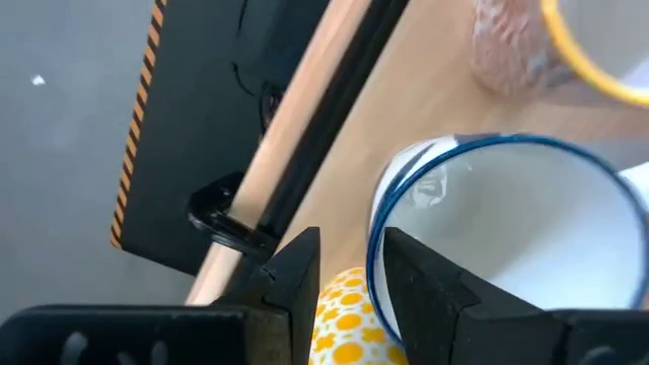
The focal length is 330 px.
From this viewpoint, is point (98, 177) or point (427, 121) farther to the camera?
point (98, 177)

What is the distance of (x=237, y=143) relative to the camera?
1.029 metres

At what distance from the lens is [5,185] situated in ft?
4.052

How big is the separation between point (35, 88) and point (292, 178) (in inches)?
55.23

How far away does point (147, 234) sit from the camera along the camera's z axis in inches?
45.27

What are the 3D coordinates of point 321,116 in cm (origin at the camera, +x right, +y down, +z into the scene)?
(-0.3, -4.5, 21.6)

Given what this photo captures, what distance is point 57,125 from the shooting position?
1163 millimetres

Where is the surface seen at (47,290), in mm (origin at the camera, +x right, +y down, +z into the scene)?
(-1146, 432, 1330)

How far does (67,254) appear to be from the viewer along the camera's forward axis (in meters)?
1.273

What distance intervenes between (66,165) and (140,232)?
38.3 cm

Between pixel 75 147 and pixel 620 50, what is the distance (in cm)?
145.9

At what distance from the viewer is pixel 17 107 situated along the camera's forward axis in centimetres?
116.8

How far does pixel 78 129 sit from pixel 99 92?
160 mm

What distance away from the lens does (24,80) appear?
3.758ft

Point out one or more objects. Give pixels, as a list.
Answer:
- white blue-rimmed mug (508, 223)

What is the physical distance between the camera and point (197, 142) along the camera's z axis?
1045 millimetres

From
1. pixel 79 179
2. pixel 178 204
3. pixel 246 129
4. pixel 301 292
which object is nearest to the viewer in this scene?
pixel 301 292

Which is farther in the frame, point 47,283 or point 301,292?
point 47,283
